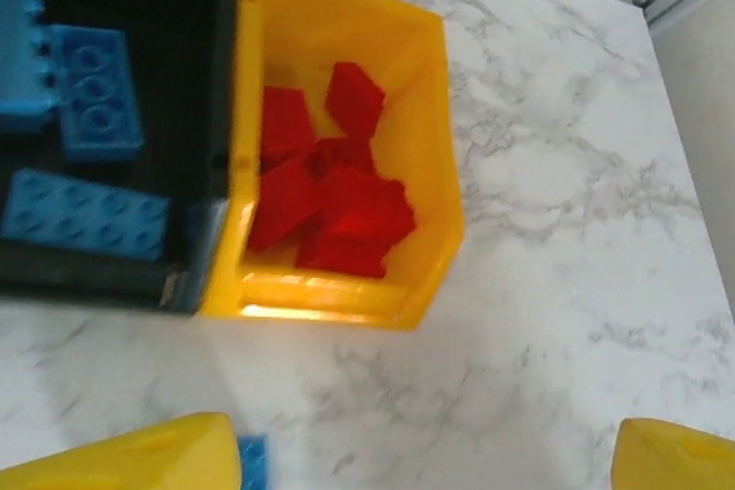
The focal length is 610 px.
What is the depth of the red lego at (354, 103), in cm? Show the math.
Actual size ~ 4.0 cm
Opposite edges: (347, 135), (362, 69)
Size in pixels = sqrt((362 - 347)**2 + (135 - 69)**2) = 68 px
Depth = focal length * actual size / size in pixels = 610 * 4.0 / 68 = 35.9 cm
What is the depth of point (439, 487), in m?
0.358
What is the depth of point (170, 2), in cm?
31.8
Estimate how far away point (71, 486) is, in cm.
7.1
